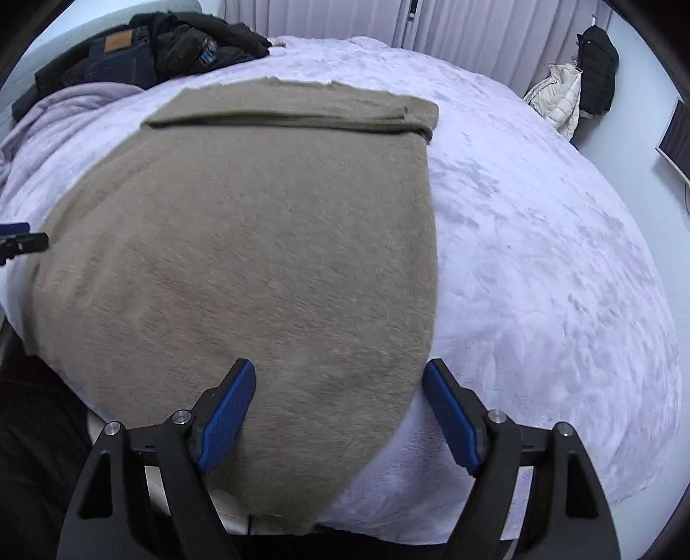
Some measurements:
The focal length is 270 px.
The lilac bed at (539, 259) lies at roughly 6.6in from the camera.
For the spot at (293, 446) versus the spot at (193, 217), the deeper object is the spot at (193, 217).
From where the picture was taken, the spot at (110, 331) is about 4.6in away.
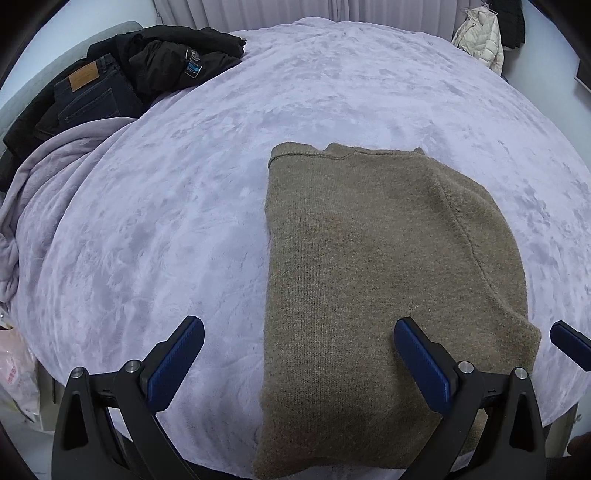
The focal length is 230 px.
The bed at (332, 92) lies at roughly 13.0in from the camera.
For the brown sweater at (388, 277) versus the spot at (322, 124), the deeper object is the spot at (322, 124).
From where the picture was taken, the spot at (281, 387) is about 4.1in away.
